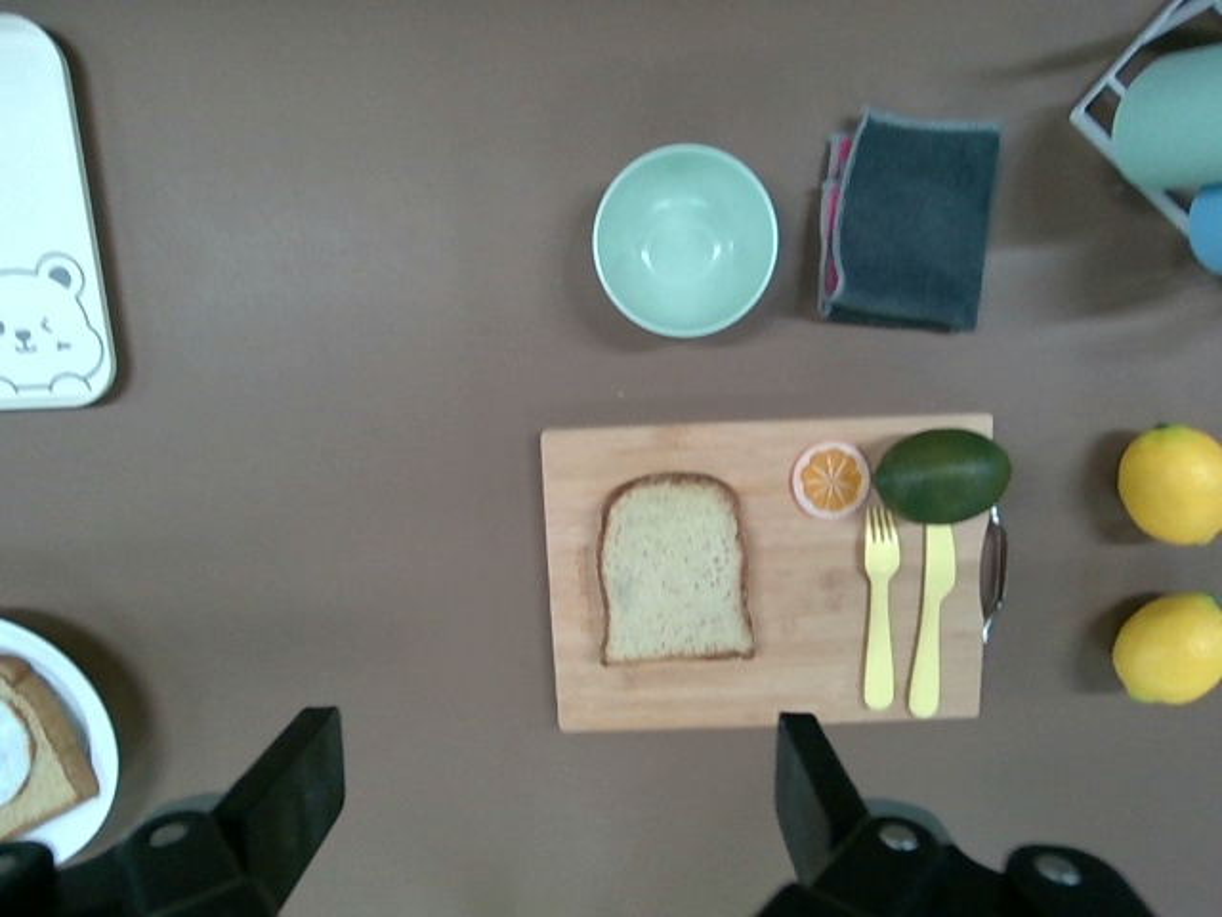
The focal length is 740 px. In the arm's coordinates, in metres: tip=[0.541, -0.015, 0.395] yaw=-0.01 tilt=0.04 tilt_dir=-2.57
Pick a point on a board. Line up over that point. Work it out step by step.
Board: at (573, 669)
Spot straight below the gripper: (612, 470)
Gap right in the image ~ -0.032 m
Gap up in the image ~ -0.156 m
Image right, in the arm's axes = (cos(yaw), sin(yaw)) = (cos(-0.01), sin(-0.01)) = (1.000, -0.010)
Image up, in the arm's axes = (-sin(yaw), cos(yaw)) = (0.010, 1.000)
Move = gap right * image right + gap up * image up = -0.032 * (1.000, -0.010) + (-0.156) * (0.010, 1.000) = (-0.034, -0.156) m
New position = tip + move = (0.541, -0.015) + (-0.034, -0.156) = (0.507, -0.171) m
Length of the move = sqrt((-0.034)**2 + (-0.156)**2) = 0.160 m
Lined up to begin with (within 0.02 m)? 0.160 >= 0.02, so no
